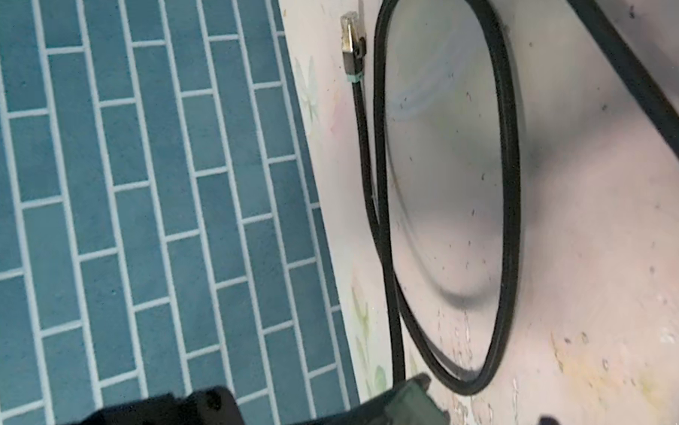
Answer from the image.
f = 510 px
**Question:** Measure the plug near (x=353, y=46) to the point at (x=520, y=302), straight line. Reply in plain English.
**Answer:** The Euclidean distance from the plug near (x=353, y=46) to the point at (x=520, y=302) measures 20.5 centimeters.

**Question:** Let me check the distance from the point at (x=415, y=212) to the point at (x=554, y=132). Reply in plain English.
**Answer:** The direct distance between the point at (x=415, y=212) and the point at (x=554, y=132) works out to 15.5 centimeters.

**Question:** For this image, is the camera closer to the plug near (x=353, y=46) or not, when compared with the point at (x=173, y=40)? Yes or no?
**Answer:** Yes.

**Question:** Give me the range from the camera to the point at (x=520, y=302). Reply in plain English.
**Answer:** The distance between the lens and the point at (x=520, y=302) is 20.7 centimeters.

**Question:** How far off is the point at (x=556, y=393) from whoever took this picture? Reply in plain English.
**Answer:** The z-distance from the camera to the point at (x=556, y=393) is 19.5 centimeters.

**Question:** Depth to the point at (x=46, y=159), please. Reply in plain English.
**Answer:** Relative to the camera, the point at (x=46, y=159) sits at a depth of 62.6 centimeters.

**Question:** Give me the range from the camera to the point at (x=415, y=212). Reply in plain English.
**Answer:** The range from the camera to the point at (x=415, y=212) is 31.1 centimeters.

